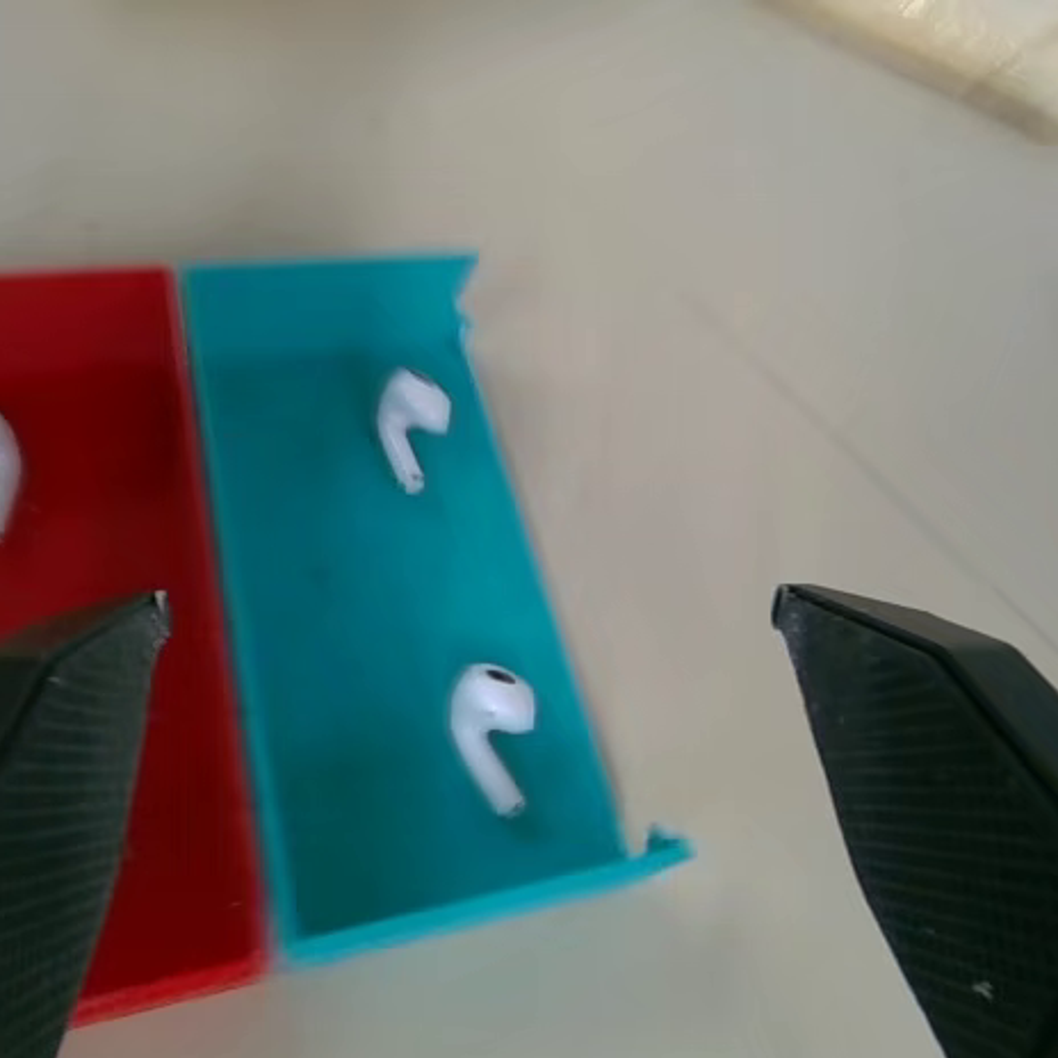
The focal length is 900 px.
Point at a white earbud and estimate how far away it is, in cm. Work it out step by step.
Location: (491, 696)
Edge pixels: (493, 666), (493, 808)
Size in the image = 808 - 666 = 142 px
Actual size: about 3.1 cm
Distance from the camera = focal length * actual size / size in the image = 900 * 3.1 / 142 = 19.6 cm
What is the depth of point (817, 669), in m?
0.095
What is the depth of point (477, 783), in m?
0.197
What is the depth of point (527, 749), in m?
0.208
